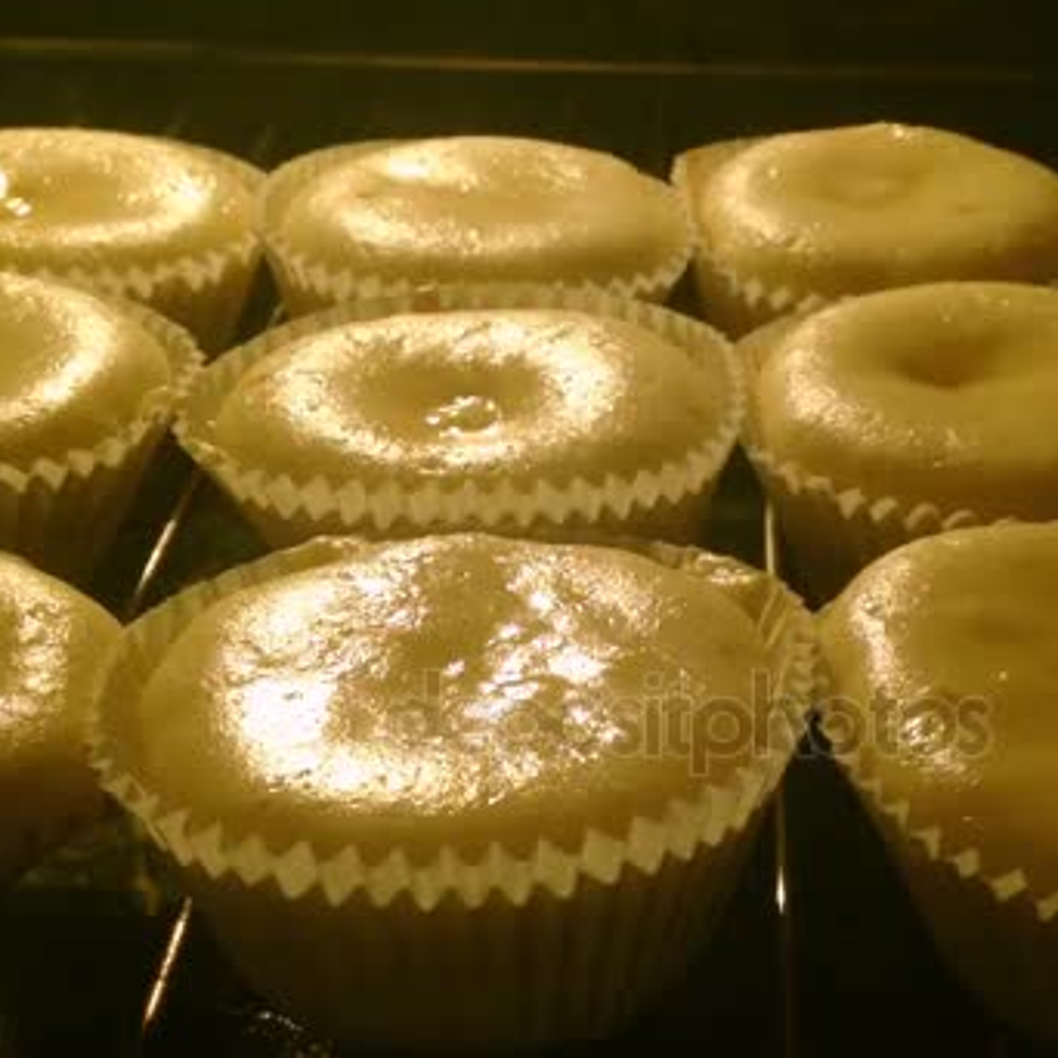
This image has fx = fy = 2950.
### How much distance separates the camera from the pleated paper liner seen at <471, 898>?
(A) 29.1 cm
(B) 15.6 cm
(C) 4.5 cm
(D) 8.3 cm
(A) 29.1 cm

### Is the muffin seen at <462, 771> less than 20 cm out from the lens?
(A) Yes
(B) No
(B) No

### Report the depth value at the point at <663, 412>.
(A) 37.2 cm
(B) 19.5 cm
(A) 37.2 cm

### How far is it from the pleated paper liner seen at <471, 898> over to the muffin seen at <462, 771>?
1.4 cm

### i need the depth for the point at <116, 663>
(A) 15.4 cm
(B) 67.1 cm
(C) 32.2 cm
(C) 32.2 cm

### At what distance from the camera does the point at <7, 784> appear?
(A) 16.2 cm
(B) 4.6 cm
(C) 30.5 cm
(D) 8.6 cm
(C) 30.5 cm

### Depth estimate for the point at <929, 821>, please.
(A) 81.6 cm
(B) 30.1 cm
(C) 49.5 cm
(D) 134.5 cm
(B) 30.1 cm

